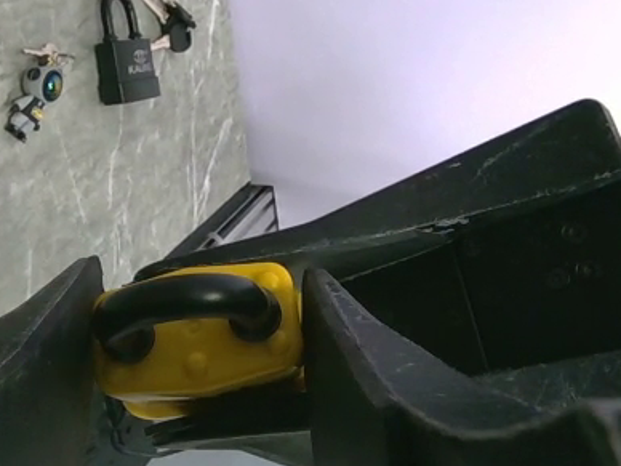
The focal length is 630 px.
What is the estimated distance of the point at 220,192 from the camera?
0.683 metres

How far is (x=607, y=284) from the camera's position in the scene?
162 mm

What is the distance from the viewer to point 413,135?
721 millimetres

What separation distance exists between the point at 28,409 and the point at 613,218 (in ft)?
0.461

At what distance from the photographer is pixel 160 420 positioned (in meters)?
0.136

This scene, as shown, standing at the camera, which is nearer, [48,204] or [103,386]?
[103,386]

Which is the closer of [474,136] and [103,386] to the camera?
[103,386]

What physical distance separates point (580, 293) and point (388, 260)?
0.047 metres

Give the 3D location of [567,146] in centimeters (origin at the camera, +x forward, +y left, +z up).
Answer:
(15.9, -6.2, 2.1)

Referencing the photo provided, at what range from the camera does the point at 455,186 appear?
0.531ft

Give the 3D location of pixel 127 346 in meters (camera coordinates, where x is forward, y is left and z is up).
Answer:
(0.120, 0.036, -0.022)

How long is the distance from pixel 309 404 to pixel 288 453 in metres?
0.048

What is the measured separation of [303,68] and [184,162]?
20.8 cm

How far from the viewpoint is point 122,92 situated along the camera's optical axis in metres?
0.461

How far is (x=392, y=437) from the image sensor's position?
0.063 m

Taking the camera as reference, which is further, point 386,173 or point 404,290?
point 386,173

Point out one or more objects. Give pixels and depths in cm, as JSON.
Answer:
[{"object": "lock", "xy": [202, 367], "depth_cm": 12.4}]

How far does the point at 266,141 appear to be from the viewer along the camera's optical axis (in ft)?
2.567
